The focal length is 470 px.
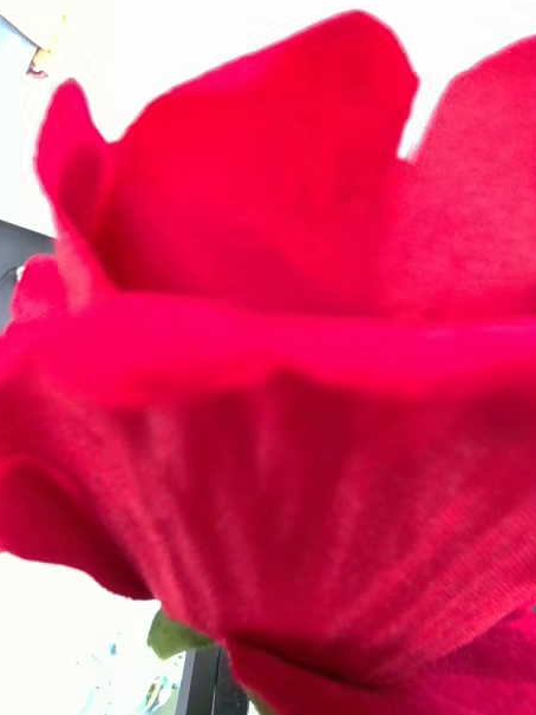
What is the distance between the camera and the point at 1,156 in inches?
66.79

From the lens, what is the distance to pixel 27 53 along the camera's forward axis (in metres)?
1.308

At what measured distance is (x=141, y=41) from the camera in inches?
63.67

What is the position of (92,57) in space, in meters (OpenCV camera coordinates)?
(-0.613, -1.053, 1.591)

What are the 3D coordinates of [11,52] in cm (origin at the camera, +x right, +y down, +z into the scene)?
(-73.0, -86.9, 129.0)

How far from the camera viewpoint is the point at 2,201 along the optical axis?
1820mm

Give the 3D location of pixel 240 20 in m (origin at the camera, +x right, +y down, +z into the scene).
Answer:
(-0.103, -1.256, 1.698)

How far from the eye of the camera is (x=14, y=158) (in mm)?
1724

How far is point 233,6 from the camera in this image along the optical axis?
5.418 feet

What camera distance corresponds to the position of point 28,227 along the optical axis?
195.2 cm

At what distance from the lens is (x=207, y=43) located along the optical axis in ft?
5.611

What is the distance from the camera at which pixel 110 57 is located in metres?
1.614
